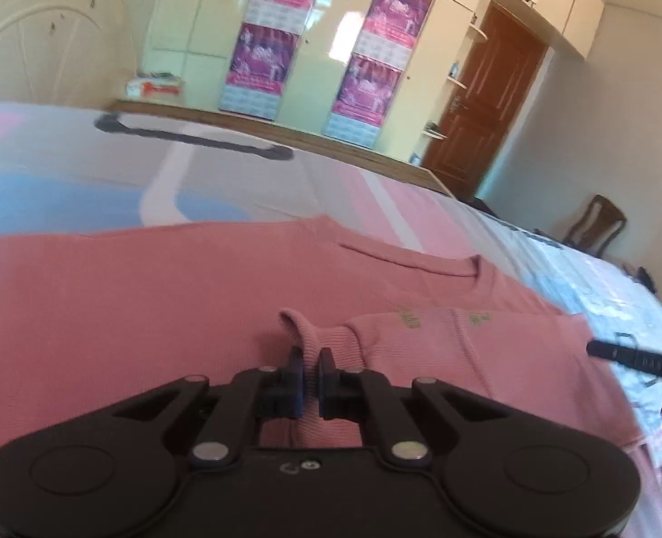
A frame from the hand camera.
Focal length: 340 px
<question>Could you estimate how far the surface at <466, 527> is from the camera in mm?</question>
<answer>39 mm</answer>
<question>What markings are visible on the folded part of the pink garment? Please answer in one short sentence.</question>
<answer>There are small green markings near its upper edge.</answer>
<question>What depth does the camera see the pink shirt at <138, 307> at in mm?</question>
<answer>157 mm</answer>
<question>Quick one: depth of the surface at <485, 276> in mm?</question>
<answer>321 mm</answer>
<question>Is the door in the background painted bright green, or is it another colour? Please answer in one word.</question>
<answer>Brown</answer>
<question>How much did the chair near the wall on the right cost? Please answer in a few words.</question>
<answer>The photo cannot show that.</answer>
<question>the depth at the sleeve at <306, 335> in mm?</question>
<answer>158 mm</answer>
